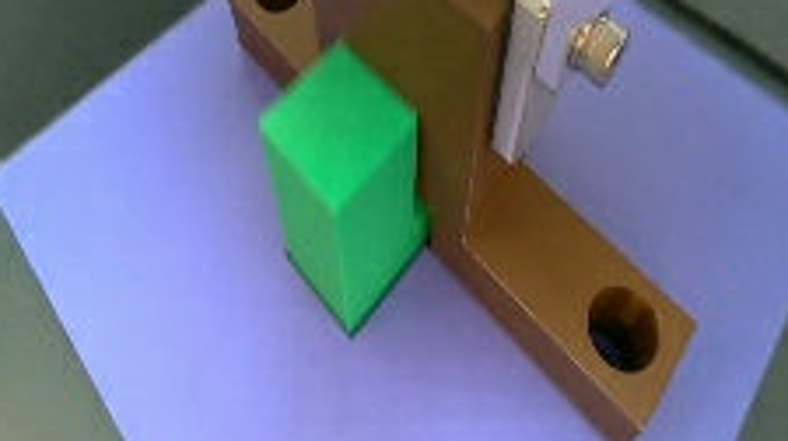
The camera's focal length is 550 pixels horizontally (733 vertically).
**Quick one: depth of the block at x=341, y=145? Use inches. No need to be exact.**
Approximately 6 in

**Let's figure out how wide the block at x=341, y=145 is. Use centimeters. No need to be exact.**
Approximately 4 cm

